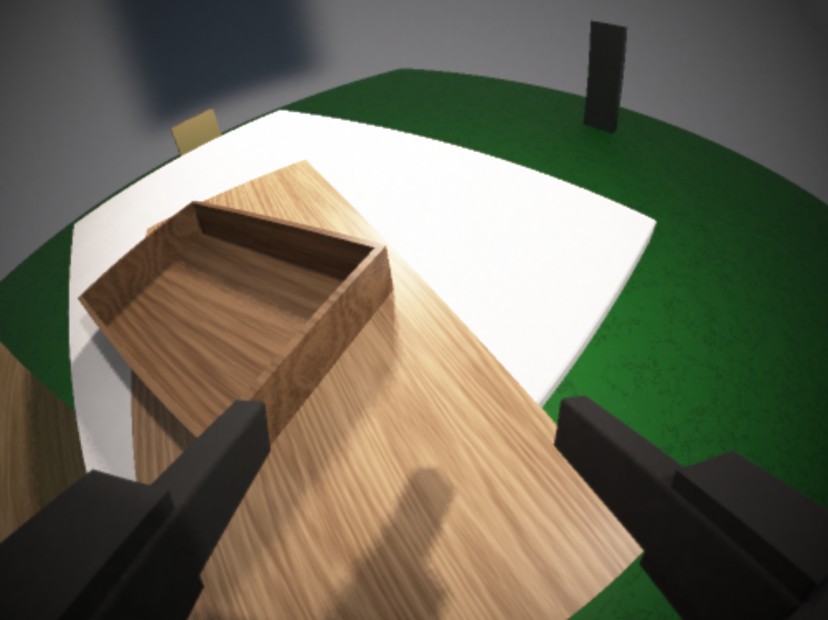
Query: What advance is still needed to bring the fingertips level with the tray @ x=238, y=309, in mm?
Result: Around 179 millimeters to go.
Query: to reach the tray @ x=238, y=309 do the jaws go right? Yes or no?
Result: No.
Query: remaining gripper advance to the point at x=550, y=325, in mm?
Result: Something like 126 millimeters.
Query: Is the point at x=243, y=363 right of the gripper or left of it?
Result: Left, judging by the image.
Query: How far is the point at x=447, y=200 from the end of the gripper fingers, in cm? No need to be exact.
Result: About 30 centimeters straight-line.
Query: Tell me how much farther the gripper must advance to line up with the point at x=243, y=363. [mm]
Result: Close to 133 millimeters.
